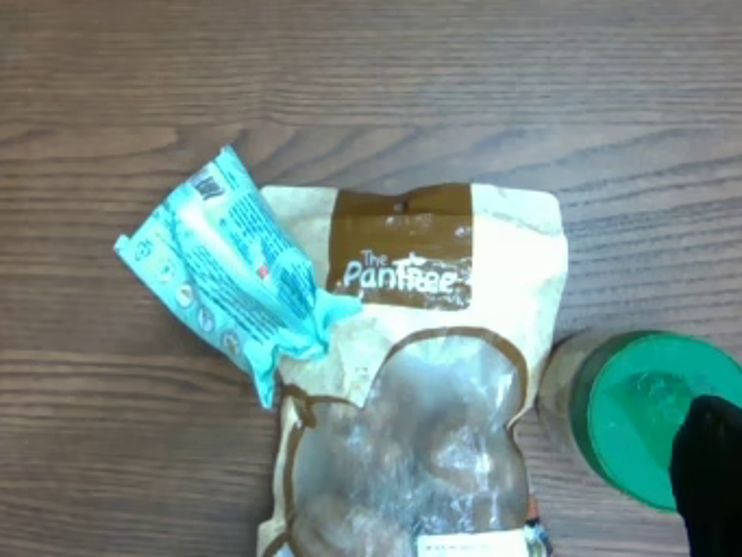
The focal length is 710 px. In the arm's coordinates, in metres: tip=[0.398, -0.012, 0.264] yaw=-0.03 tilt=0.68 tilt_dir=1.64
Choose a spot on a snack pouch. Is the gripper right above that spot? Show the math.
Snack pouch: pixel (401, 479)
Going straight down, the gripper lands at: (345, 368)
Gap right in the picture ≈ 0.024 m
Gap up in the picture ≈ -0.047 m
Picture right, in the arm's axes = (cos(yaw), sin(yaw)) = (cos(-0.03), sin(-0.03)) = (1.000, -0.030)
Picture up, in the arm's axes = (-sin(yaw), cos(yaw)) = (0.030, 1.000)
Move = gap right × picture right + gap up × picture up = 0.024 × (1.000, -0.030) + (-0.047) × (0.030, 1.000) = (0.023, -0.048) m
New position = tip + move = (0.398, -0.012) + (0.023, -0.048) = (0.421, -0.060) m
Length of the move = √(0.023² + (-0.048)²) = 0.053 m
Lined up (within 0.02 m)? 0.053 ≥ 0.02, so no
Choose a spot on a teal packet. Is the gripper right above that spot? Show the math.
Teal packet: pixel (212, 255)
Going straight down, the gripper lands at: (345, 368)
Gap right in the picture ≈ -0.063 m
Gap up in the picture ≈ 0.052 m
Picture right, in the arm's axes = (cos(yaw), sin(yaw)) = (cos(-0.03), sin(-0.03)) = (1.000, -0.030)
Picture up, in the arm's axes = (-sin(yaw), cos(yaw)) = (0.030, 1.000)
Move = gap right × picture right + gap up × picture up = -0.063 × (1.000, -0.030) + 0.052 × (0.030, 1.000) = (-0.061, 0.054) m
New position = tip + move = (0.398, -0.012) + (-0.061, 0.054) = (0.337, 0.042) m
Length of the move = √((-0.061)² + 0.054²) = 0.081 m
Lined up (within 0.02 m)? 0.081 ≥ 0.02, so no
